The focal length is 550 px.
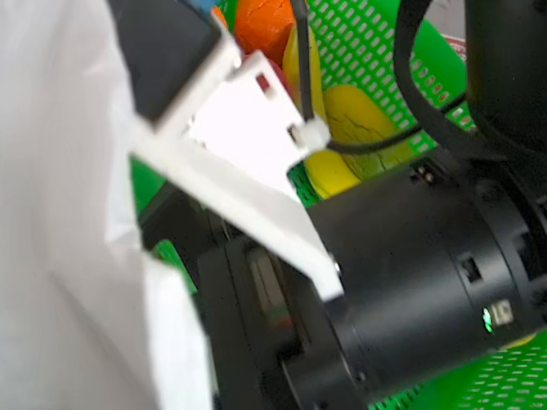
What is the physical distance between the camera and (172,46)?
11.0 centimetres

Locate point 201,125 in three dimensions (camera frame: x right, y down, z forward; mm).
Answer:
(-18, -17, 127)

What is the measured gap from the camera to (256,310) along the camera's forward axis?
13.5cm

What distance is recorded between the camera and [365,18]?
16.64 inches

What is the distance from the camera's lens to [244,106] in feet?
0.439

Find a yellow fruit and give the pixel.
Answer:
[351,131]

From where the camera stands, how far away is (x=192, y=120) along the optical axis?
0.123 m

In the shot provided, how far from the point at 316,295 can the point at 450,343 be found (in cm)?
4.4

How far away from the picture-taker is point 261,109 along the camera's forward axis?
13.6 cm

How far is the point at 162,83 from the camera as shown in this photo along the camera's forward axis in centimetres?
11.2

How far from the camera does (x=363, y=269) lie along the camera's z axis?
5.97 inches

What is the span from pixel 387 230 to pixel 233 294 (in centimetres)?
4.6

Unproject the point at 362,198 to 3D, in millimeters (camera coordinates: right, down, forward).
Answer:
(24, -2, 163)

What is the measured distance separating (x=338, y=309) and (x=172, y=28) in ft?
0.259

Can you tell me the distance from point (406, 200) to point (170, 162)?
0.239 feet
